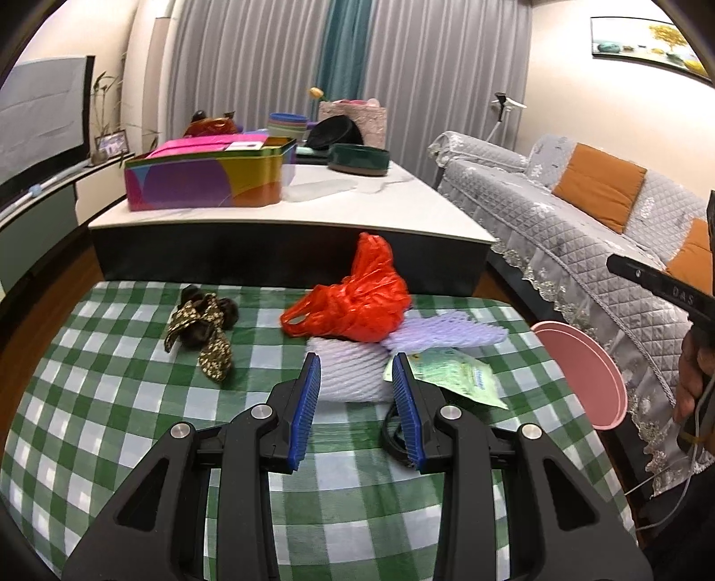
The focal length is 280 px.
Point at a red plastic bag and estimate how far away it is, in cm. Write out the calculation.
Location: (366, 307)
Edges: (333, 284), (386, 336)
Apparent size = sqrt((386 - 333)^2 + (336 - 284)^2) = 74 px
Actual size: about 6.9 cm
Distance = focal length * actual size / apparent size = 280 * 6.9 / 74 = 26.1 cm
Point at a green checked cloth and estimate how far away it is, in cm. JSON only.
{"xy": [353, 515], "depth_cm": 14.8}
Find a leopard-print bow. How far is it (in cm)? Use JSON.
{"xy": [214, 358], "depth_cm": 22.6}
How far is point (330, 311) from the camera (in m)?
0.25
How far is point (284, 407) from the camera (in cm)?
8.2
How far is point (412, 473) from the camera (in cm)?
18.1
